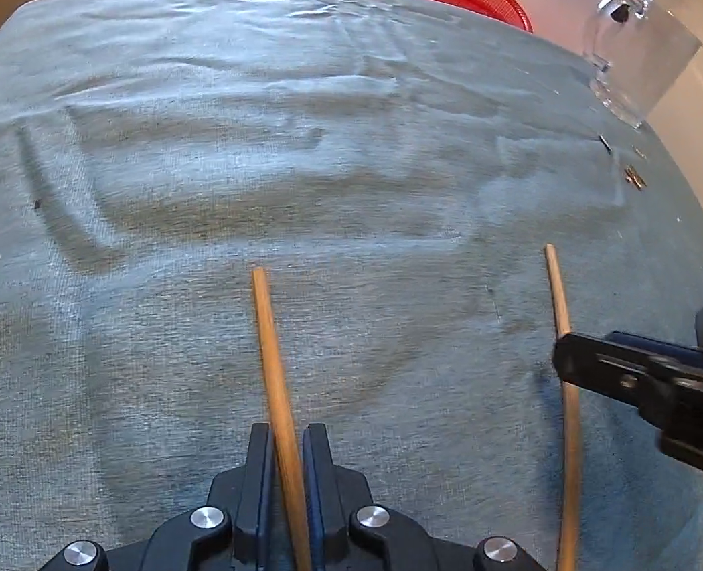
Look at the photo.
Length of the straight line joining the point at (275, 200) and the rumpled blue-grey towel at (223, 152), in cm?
~3.6 centimeters
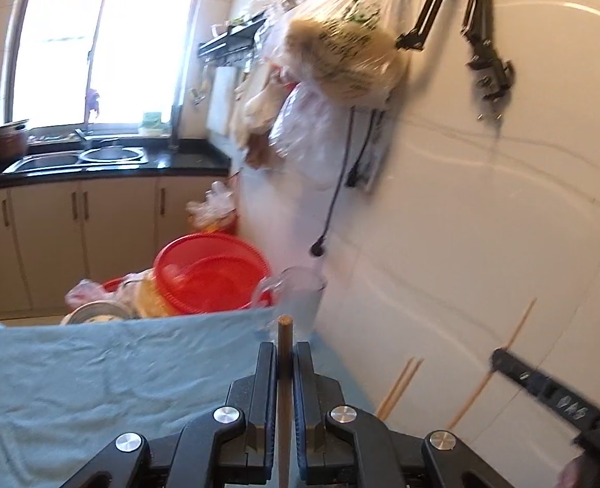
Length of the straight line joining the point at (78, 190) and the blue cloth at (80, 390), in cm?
~109.6 centimeters
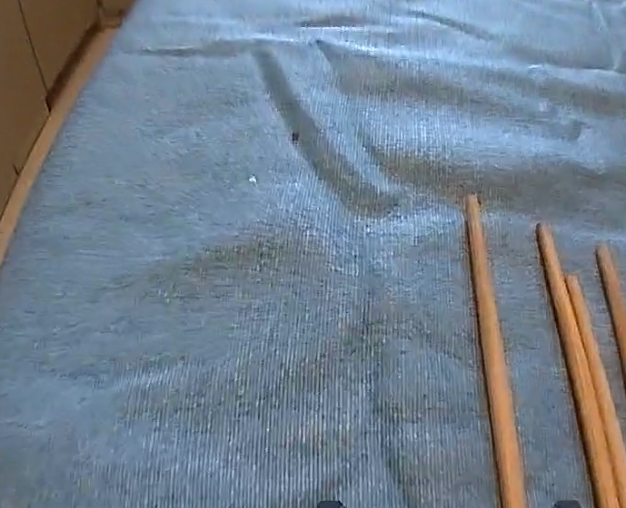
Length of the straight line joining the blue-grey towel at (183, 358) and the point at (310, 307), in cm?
~4.6 centimeters
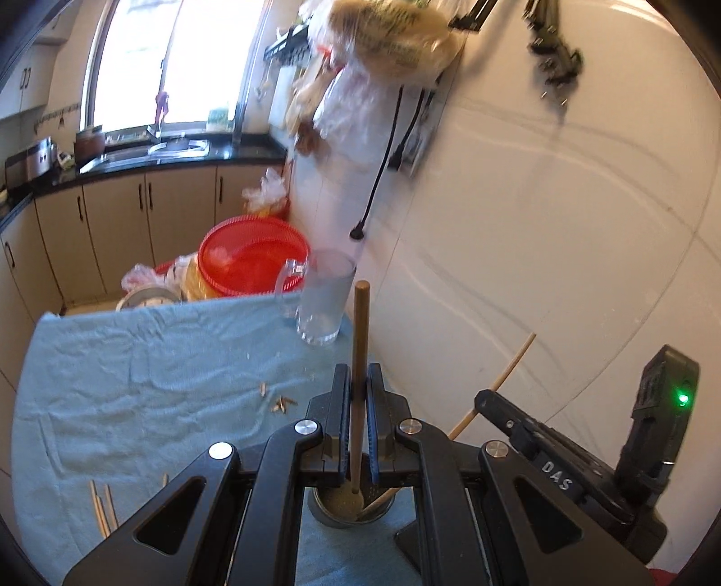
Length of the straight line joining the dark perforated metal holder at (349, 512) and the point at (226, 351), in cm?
~31.2 centimeters
